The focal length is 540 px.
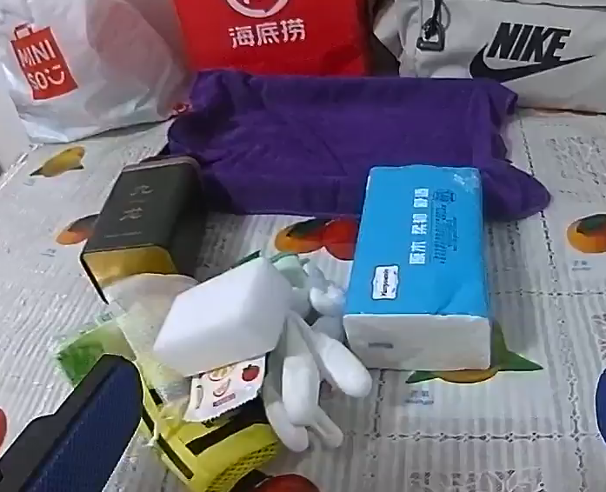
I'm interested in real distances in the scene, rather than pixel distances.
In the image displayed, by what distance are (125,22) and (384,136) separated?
1.161 ft

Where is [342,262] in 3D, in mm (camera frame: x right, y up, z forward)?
(32, -13, 432)

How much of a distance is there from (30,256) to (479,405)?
449mm

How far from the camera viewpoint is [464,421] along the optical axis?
30.1 centimetres

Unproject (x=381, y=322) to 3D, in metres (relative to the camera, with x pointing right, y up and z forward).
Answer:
(0.046, -0.045, 0.313)

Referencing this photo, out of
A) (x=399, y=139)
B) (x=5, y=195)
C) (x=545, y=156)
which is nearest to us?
(x=545, y=156)

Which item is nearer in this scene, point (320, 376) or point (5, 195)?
point (320, 376)

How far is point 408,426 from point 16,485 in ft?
0.887

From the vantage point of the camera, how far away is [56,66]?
1.914 ft

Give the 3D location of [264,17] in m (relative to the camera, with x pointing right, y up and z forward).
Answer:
(-0.051, 0.273, 0.603)

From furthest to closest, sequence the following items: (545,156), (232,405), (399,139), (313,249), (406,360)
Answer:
1. (399,139)
2. (545,156)
3. (313,249)
4. (406,360)
5. (232,405)

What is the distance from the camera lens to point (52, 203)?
0.578 m

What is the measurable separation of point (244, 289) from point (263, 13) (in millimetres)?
428

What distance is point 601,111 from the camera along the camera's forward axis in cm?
53.4

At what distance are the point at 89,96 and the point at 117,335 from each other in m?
0.399

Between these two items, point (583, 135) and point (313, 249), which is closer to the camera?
point (313, 249)

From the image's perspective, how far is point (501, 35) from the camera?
20.57 inches

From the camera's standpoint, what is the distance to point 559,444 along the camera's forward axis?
27.4 centimetres

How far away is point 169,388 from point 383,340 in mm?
136

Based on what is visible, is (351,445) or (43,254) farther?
(43,254)

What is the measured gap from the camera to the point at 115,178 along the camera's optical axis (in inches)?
23.43

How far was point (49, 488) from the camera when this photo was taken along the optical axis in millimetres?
75

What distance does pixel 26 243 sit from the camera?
0.527 metres
